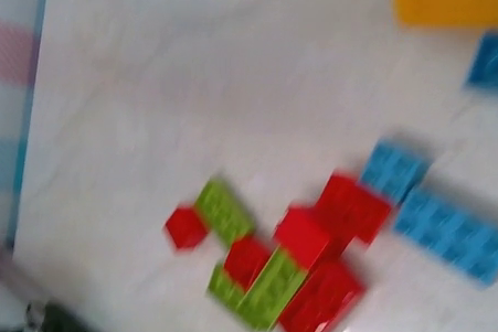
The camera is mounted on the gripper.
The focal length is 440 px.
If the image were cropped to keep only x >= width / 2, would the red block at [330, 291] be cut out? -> no
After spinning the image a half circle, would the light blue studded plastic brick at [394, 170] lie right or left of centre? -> left
